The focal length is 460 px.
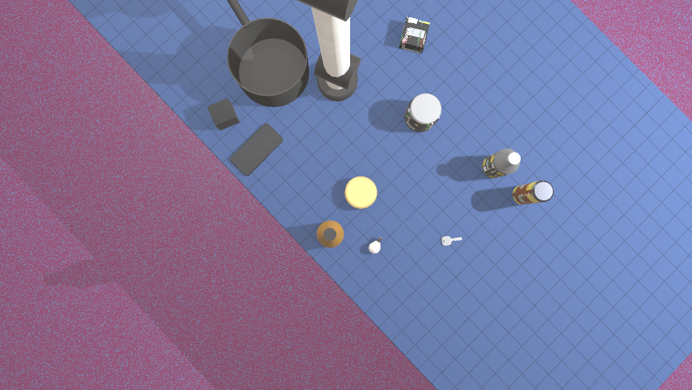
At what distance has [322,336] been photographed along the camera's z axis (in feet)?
6.099

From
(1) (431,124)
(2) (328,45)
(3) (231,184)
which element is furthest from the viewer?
(3) (231,184)

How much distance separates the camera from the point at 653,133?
1264 mm

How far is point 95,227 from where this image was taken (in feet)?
6.142

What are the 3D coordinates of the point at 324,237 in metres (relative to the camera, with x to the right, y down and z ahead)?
(-0.051, 0.101, 1.073)

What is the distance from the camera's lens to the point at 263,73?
4.099 ft

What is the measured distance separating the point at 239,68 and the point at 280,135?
0.217 m

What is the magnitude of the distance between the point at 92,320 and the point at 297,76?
1.350m

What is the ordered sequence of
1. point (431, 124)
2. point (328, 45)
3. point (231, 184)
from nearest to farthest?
point (328, 45)
point (431, 124)
point (231, 184)

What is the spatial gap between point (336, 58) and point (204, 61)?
18.80 inches

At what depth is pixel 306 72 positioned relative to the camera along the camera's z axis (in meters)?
1.181

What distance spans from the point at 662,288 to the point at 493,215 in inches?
19.58

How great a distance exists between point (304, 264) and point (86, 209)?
3.005 feet

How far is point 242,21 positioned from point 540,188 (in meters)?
0.843

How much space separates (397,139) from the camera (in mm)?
1248

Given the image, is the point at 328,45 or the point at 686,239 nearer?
the point at 328,45

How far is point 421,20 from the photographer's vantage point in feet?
4.044

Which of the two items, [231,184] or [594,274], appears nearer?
[594,274]

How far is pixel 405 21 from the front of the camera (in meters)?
1.231

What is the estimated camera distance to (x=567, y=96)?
4.156 feet

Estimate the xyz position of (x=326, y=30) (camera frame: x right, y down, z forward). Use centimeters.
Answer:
(-3.4, -28.7, 79.6)

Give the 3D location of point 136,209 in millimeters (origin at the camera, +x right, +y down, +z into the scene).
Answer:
(-859, 61, 1881)
